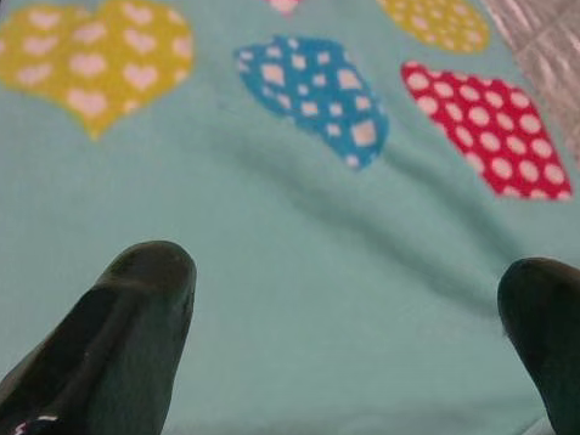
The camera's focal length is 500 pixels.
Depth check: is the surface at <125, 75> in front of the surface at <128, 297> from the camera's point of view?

nope

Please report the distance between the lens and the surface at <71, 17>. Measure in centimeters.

approx. 34.6 cm

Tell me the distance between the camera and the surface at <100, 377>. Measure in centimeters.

approx. 6.3 cm

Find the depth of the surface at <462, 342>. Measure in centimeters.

approx. 28.2 cm

